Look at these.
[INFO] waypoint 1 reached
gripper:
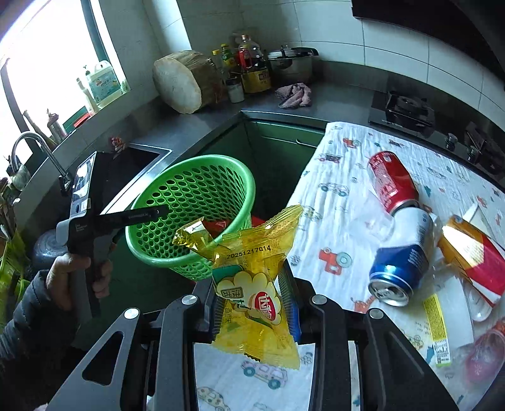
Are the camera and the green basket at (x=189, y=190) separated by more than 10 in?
Yep
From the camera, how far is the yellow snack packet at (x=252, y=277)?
The photo places the yellow snack packet at (x=252, y=277) at a depth of 3.4 in.
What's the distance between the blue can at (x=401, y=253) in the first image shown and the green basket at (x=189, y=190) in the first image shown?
The Euclidean distance from the blue can at (x=401, y=253) in the first image shown to the green basket at (x=189, y=190) in the first image shown measures 17.8 in.
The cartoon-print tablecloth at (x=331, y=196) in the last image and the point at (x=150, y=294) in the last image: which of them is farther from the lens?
Comparing the cartoon-print tablecloth at (x=331, y=196) in the last image with the point at (x=150, y=294) in the last image, the object at greater depth is the point at (x=150, y=294) in the last image.
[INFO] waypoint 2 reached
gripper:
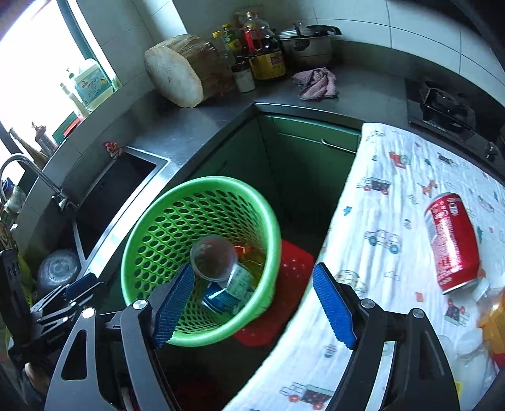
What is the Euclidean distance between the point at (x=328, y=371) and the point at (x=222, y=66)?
The direct distance between the point at (x=328, y=371) and the point at (x=222, y=66) works out to 27.5 in.
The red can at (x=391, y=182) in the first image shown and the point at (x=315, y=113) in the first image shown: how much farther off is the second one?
How much farther the point at (x=315, y=113) in the first image shown is than the red can at (x=391, y=182) in the first image shown from the camera: 12.4 in.
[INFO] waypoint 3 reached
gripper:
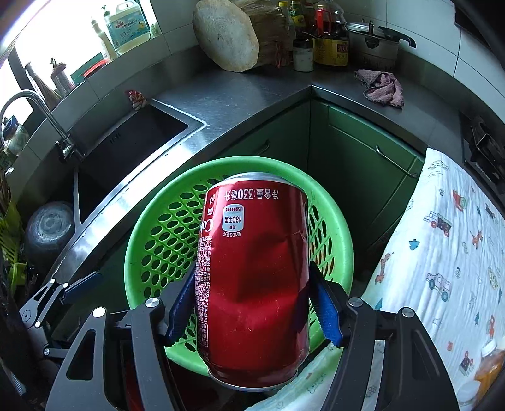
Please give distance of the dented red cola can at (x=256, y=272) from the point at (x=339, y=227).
The actual distance between the dented red cola can at (x=256, y=272) and the point at (x=339, y=227) is close to 5.6 in.
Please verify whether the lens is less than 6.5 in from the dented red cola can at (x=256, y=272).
Yep
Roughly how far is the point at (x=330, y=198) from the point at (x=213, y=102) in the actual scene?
The point at (x=330, y=198) and the point at (x=213, y=102) sit about 15.2 in from each other.
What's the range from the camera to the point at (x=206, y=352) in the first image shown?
The photo places the point at (x=206, y=352) in the first image shown at a depth of 7.3 in.
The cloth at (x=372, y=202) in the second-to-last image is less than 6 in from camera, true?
Nope
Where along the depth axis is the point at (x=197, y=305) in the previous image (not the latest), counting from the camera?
The point at (x=197, y=305) in the previous image (not the latest) sits 15.8 in from the camera.
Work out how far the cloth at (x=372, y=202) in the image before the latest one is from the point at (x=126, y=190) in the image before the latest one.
As the crow flies, the cloth at (x=372, y=202) in the image before the latest one to the point at (x=126, y=190) in the image before the latest one is 32.3 in.
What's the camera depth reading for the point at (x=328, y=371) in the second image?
The distance from the camera to the point at (x=328, y=371) in the second image is 5.6 in.
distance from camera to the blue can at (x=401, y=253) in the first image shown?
The camera is separated from the blue can at (x=401, y=253) in the first image shown by 6.1 in.
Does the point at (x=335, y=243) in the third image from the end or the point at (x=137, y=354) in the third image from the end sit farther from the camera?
Measured from the camera, the farther of the point at (x=335, y=243) in the third image from the end and the point at (x=137, y=354) in the third image from the end is the point at (x=335, y=243) in the third image from the end.
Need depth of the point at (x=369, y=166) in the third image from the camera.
The photo places the point at (x=369, y=166) in the third image at a depth of 17.9 in.
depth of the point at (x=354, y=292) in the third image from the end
From where the picture was taken, the point at (x=354, y=292) in the third image from the end is about 7.8 in away.
